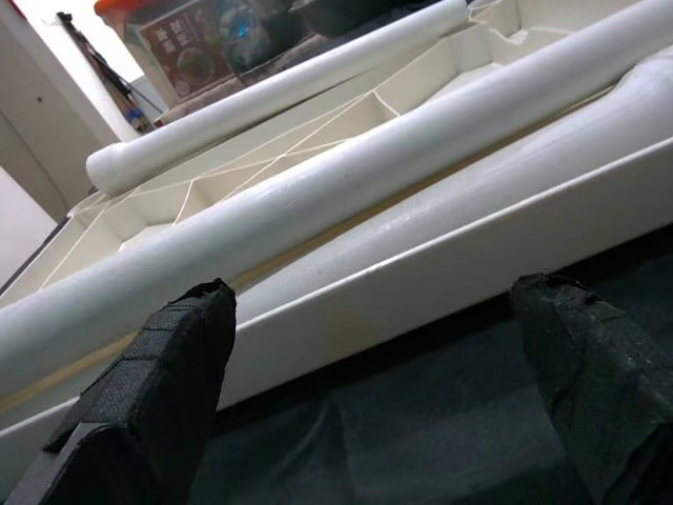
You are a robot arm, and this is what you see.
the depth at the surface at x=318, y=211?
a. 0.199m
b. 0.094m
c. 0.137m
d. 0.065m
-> c
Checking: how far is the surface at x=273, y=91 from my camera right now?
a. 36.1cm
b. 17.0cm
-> a
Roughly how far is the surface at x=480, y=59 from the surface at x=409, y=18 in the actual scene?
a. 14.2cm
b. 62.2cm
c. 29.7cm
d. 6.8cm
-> d
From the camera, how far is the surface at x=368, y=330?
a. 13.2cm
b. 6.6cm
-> a
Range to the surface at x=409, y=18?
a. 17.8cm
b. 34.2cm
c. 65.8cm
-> b
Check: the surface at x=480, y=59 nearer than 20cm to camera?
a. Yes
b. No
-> b
